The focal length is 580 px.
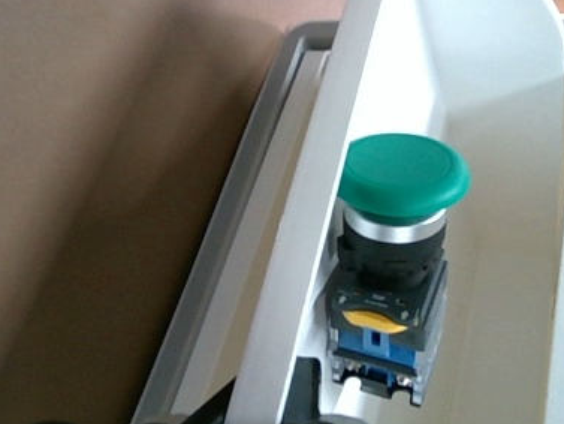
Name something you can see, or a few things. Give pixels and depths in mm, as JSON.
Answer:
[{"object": "drawer", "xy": [458, 30], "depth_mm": 239}]

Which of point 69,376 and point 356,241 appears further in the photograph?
point 69,376

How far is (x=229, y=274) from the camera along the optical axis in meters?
0.250

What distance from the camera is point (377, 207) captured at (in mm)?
147

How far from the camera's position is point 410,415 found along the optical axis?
267mm

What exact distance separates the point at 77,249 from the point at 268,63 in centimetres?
14.2

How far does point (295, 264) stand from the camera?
138 millimetres

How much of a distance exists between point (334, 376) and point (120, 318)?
8.5cm

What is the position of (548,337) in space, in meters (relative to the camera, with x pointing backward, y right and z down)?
(-0.213, 0.099, 0.047)

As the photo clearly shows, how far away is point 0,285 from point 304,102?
160mm

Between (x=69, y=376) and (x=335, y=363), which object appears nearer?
(x=335, y=363)

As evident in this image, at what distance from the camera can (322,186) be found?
144mm

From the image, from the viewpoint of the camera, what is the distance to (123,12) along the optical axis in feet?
0.644

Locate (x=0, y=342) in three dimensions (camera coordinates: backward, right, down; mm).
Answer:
(-177, -82, 38)

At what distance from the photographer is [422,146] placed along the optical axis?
0.522ft

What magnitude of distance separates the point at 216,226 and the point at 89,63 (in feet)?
0.314

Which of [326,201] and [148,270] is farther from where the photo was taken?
[148,270]

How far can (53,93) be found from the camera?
17.7 cm
